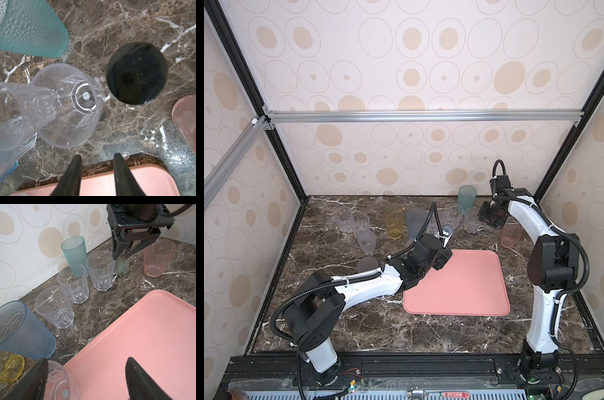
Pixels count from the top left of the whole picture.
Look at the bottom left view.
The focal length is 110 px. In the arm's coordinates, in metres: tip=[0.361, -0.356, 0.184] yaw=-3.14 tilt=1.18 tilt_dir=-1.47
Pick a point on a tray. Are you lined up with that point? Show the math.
Tray: pixel (169, 339)
Going straight down, the gripper lands at: (104, 386)
Offset right in the picture ≈ 0.148 m
Offset up in the picture ≈ 0.072 m
Picture right, in the arm's axes = (cos(yaw), sin(yaw)) = (cos(-3.14), sin(-3.14)) = (-1.000, -0.002)
Picture up, in the arm's axes = (-sin(yaw), cos(yaw)) = (0.002, -1.000)
Move = offset right × picture right + offset up × picture up = 0.148 × (-1.000, -0.002) + 0.072 × (0.002, -1.000) = (-0.148, -0.072) m
Goal = tip + move = (0.361, -0.356) + (-0.148, -0.072) = (0.213, -0.428) m
Distance to move = √((-0.148)² + (-0.072)²) = 0.165 m
Lined up (within 0.02 m)? 0.165 ≥ 0.02, so no
